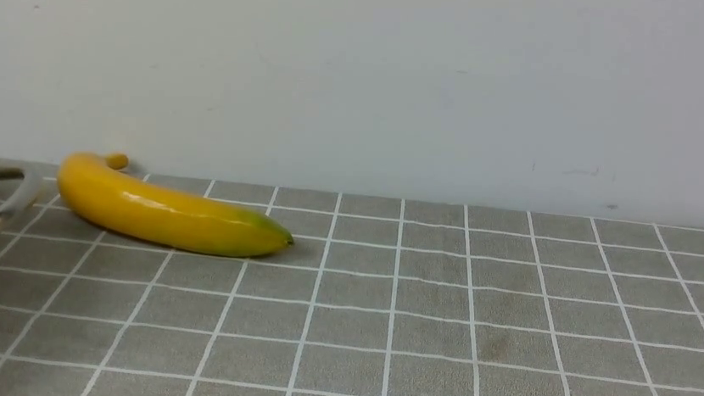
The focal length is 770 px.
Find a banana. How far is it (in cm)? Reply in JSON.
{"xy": [165, 216], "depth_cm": 49.0}
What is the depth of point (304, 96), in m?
0.565
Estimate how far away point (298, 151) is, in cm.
59.0
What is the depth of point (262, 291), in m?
0.471
